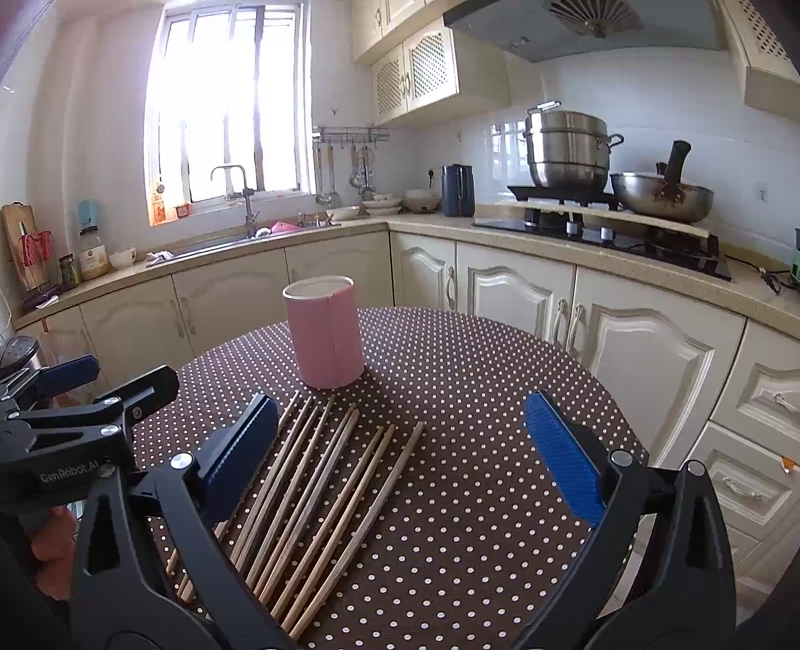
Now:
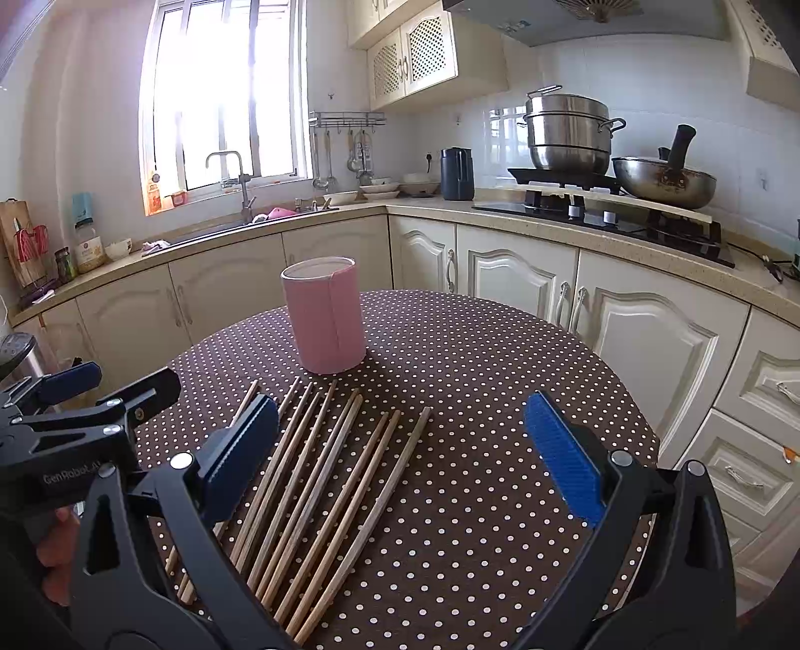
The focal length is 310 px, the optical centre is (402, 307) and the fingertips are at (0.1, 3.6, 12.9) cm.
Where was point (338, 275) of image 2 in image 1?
[337, 295]
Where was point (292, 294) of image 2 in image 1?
[293, 312]
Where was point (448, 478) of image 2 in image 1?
[438, 489]
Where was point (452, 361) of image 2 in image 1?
[447, 378]
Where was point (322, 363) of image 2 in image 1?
[321, 378]
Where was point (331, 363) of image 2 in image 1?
[329, 378]
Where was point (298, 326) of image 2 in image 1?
[299, 343]
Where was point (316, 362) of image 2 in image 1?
[315, 377]
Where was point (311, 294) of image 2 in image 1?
[311, 312]
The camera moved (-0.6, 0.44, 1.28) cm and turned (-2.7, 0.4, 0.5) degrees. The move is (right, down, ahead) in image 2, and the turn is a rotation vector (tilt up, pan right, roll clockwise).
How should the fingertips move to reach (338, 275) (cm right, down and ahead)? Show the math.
Match in image 1: (337, 295)
Lens distortion: small
Without the rotation = (337, 295) rotated by (2.7, -0.4, -0.5) degrees = (334, 281)
Shift in y = 281 - 275 = 6 px, too small to triangulate
Estimated depth ~ 29.4 cm
Right of the camera = (x - centre x) * depth / focal length = (338 - 402) * 29.4 / 310 = -6.1 cm
Down from the camera = (y - centre y) * depth / focal length = (275 - 307) * 29.4 / 310 = -3.0 cm
From the fingertips = (right, down, depth) - fingertips = (-6.1, -3.0, 29.4) - (0.1, 3.6, 12.9) = (-6.2, -6.6, 16.5) cm
Between the fingers? no
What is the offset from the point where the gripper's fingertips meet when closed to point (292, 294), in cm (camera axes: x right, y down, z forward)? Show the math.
Match in image 1: (293, 312)
Lens distortion: small
Without the rotation = (293, 312) rotated by (2.7, -0.4, -0.5) degrees = (291, 298)
Shift in y = 298 - 294 = 4 px, too small to triangulate
Estimated depth ~ 29.8 cm
Right of the camera ~ -11.0 cm
Down from the camera ~ -1.3 cm
From the fingertips = (right, down, depth) - fingertips = (-11.0, -1.3, 29.8) - (0.1, 3.6, 12.9) = (-11.1, -4.9, 16.9) cm
Between the fingers? no
